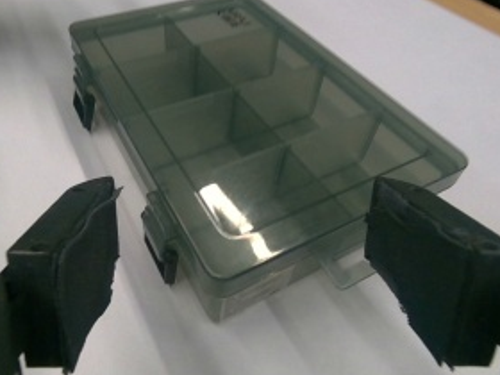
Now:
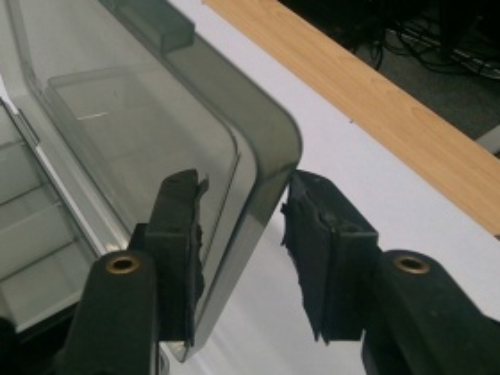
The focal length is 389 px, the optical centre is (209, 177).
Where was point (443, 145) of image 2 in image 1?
out of view
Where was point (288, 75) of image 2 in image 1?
[469, 24]
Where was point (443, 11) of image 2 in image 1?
out of view
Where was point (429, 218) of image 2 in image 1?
out of view
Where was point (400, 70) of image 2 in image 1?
out of view
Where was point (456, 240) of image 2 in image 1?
out of view
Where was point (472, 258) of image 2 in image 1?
out of view
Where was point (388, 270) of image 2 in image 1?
on the gripper
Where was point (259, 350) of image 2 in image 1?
out of view
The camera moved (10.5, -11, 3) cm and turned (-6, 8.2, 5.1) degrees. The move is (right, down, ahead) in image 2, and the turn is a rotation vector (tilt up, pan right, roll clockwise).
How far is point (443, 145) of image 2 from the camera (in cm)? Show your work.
In image 1: out of view, so can't triangulate
Depth by eye ≈ 33.1 cm
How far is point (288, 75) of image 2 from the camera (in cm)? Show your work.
In image 1: (469, 24)
Lens distortion: small
Corrected for the turn = (469, 24) rotated by (6, -8.2, -5.1) degrees = (390, -31)
Disparity in y = -31 - 75 = -106 px
Pixels from centre = -31 - 177 = -208 px
Depth = (focal length × move down - pixels from centre × move ahead) / disparity = (389 × (-11) - (-208) × 3) / (-106) = (-4279 - (-624)) / (-106) = -3655 / (-106) = 34.5 cm
